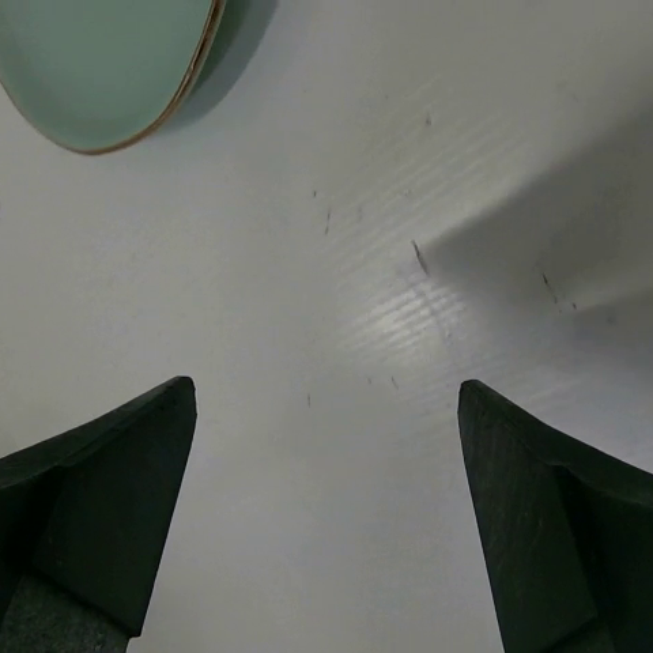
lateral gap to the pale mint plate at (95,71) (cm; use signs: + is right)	-11.0
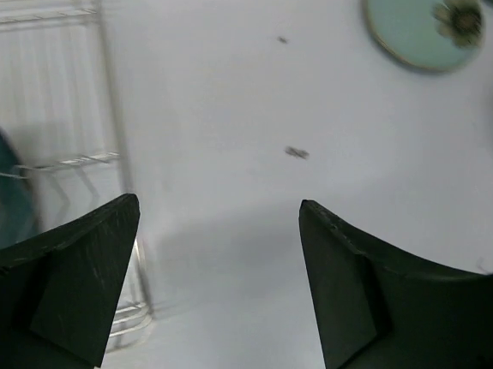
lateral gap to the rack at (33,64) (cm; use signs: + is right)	-24.3
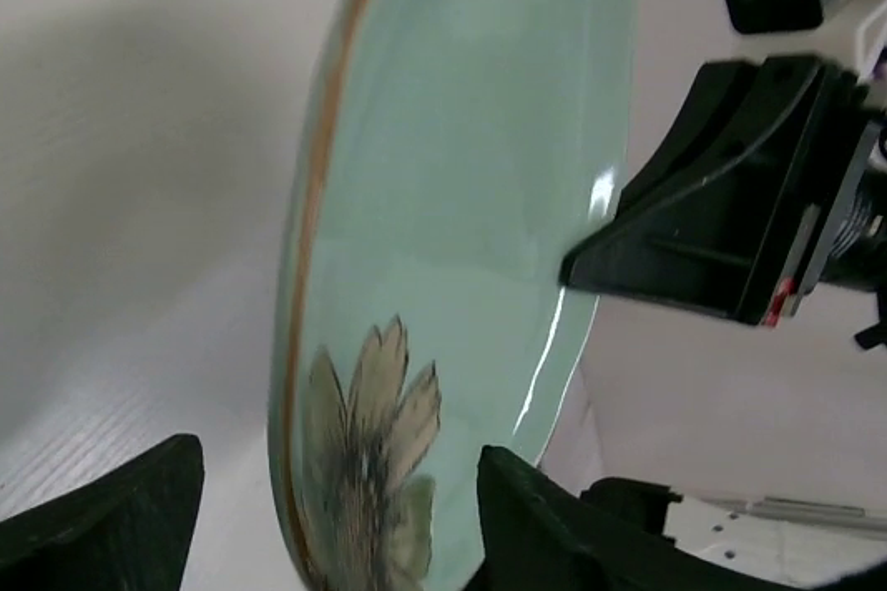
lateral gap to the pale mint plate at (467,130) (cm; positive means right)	+3.2
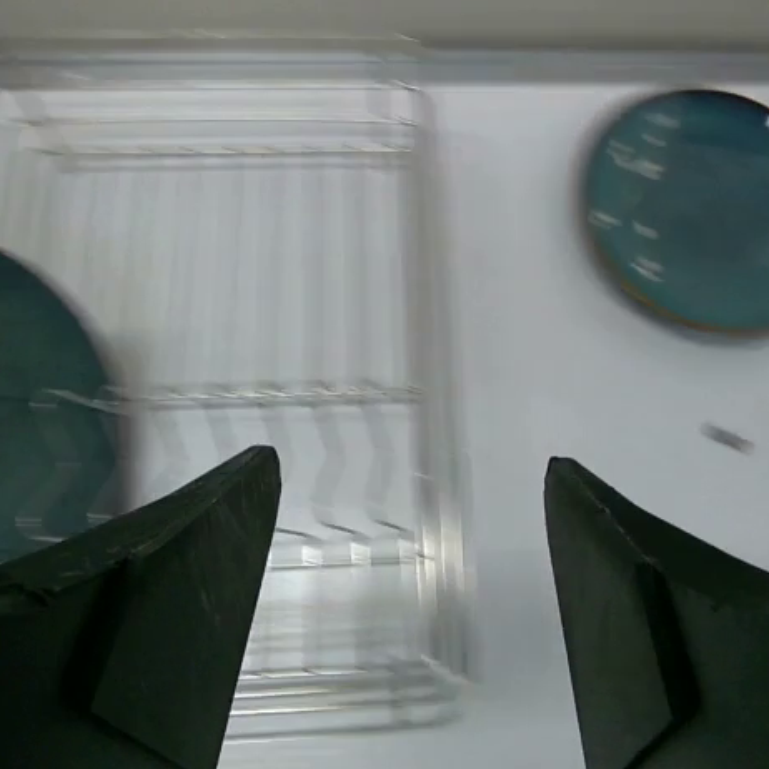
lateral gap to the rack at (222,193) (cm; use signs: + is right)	-15.4
